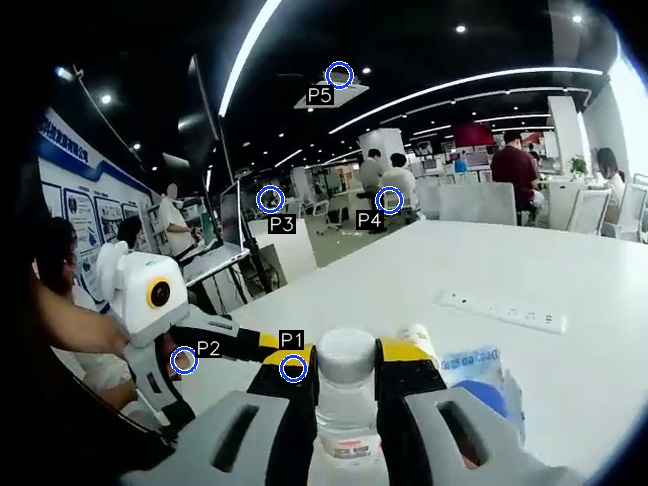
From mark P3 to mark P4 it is 3.12 meters.
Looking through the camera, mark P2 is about 0.15 meters away.
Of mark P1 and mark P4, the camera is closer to mark P1.
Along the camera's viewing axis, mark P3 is 4.89 meters out.
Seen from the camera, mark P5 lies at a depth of 2.46 meters.
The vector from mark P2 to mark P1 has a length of 0.17 meters.
